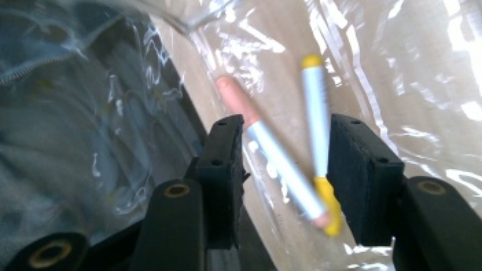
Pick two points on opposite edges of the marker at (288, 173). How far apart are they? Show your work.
Real span ≈ 14.5 cm
Edges: (220, 77), (326, 225)
Span in pixels = √((326 − 220)² + (225 − 77)²) = 182 px
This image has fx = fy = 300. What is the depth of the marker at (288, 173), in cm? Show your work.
Distance = focal length × real span / span in pixels = 300 × 14.5 / 182 = 23.9 cm
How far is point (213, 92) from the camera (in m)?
0.245
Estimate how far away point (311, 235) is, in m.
0.240
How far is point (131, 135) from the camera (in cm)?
28.4
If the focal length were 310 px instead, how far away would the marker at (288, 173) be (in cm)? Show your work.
Distance = focal length × real span / span in pixels = 310 × 14.5 / 182 = 24.7 cm
